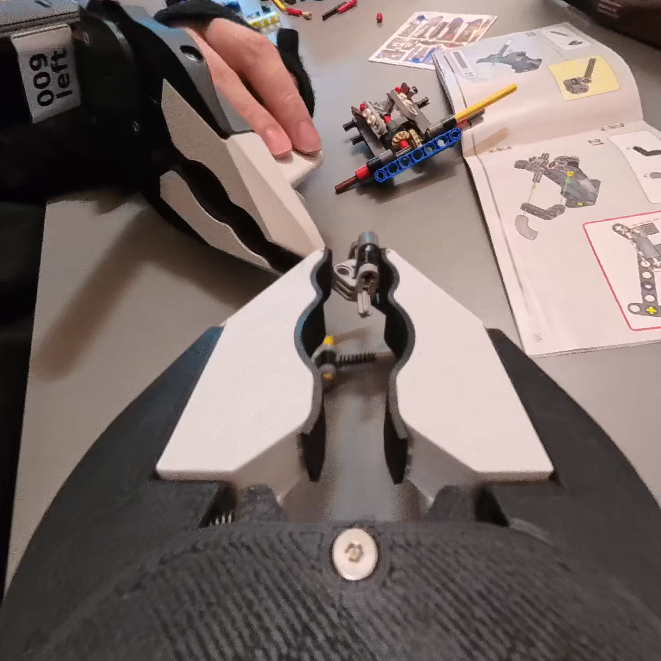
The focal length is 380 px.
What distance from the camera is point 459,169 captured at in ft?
0.73

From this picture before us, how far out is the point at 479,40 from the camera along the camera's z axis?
0.28 m

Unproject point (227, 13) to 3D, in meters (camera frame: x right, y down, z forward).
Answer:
(-0.051, -0.161, 0.179)

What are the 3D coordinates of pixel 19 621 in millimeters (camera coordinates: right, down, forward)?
(-37, 35, 54)

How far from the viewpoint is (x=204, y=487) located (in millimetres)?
66

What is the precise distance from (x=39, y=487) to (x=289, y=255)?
6.35 inches

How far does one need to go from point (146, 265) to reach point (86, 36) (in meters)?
0.13

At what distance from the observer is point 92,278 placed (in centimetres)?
26.2

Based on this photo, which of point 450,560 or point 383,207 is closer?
point 450,560

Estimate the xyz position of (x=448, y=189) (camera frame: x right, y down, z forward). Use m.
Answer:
(0.071, -0.086, 0.216)

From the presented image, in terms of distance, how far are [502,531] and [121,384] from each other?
0.685ft

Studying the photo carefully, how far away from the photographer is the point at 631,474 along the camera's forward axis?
0.06 metres

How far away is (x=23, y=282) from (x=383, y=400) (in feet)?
0.86

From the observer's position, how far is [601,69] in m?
0.21

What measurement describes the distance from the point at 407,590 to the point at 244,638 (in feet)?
0.06

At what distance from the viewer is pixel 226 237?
0.586 ft

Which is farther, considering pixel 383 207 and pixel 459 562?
pixel 383 207

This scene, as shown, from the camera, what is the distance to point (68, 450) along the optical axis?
0.21m

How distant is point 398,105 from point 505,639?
256 millimetres

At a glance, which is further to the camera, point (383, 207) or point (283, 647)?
point (383, 207)

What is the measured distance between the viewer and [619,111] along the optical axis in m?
0.20
